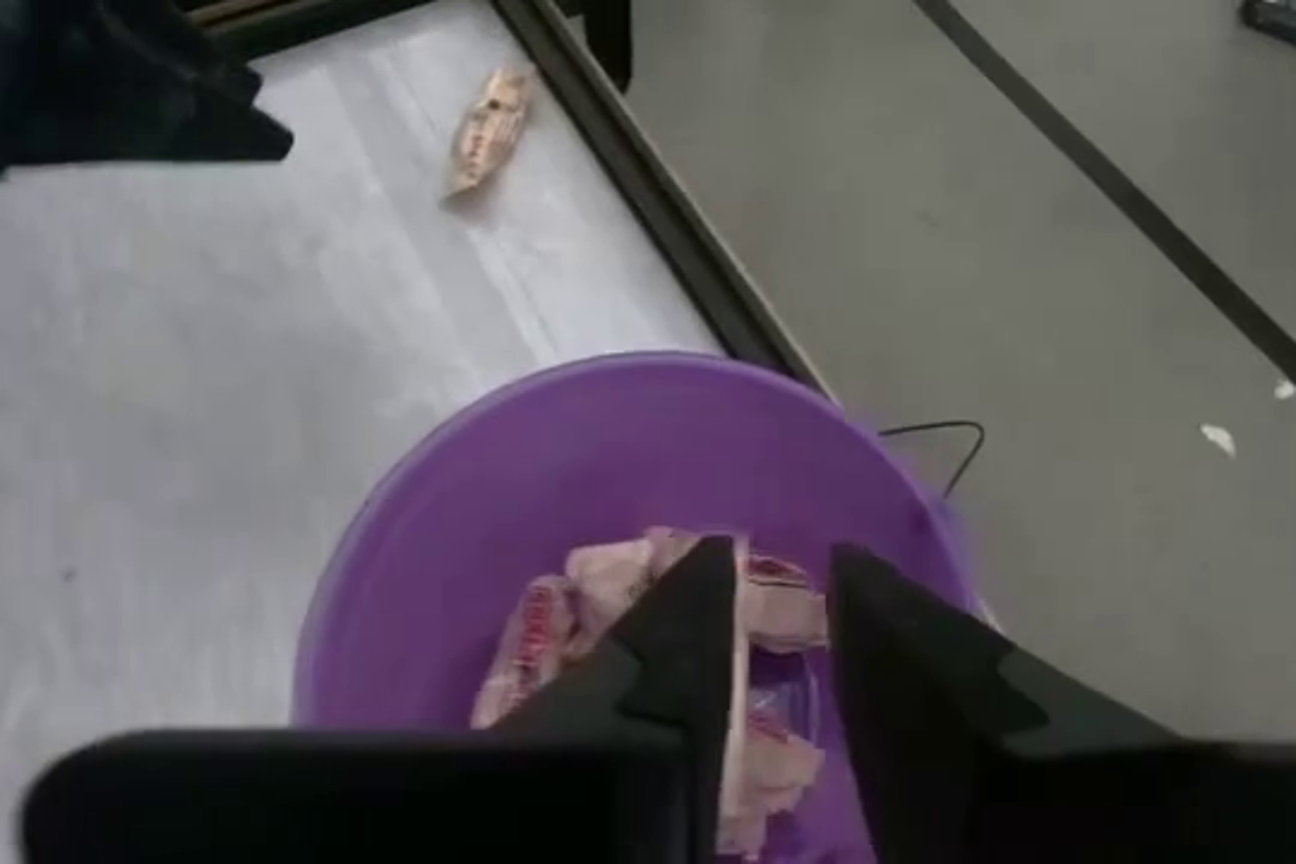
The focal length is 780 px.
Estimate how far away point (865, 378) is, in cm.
132.2
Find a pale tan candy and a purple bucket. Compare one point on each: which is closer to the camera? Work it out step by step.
Pale tan candy: pixel (495, 118), depth ≈ 37.2 cm
Purple bucket: pixel (632, 442), depth ≈ 22.3 cm
Compare the depths: 22.3 < 37.2
Closer to the camera: purple bucket
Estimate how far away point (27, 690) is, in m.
0.266
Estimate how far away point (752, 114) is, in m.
1.587
